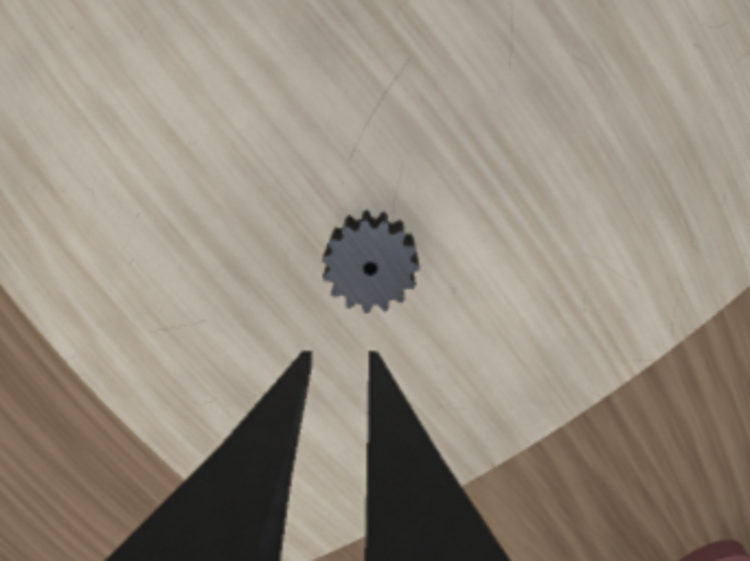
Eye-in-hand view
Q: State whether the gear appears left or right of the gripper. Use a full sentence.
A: In the photo, the gear is found to the right of the gripper.
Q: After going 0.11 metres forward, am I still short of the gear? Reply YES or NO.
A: NO.
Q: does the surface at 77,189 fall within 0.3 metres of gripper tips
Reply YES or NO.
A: YES.
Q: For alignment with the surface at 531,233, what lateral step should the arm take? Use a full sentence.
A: The off-center distance of the surface at 531,233 from the gripper centerline is 0.082 metres to the right.
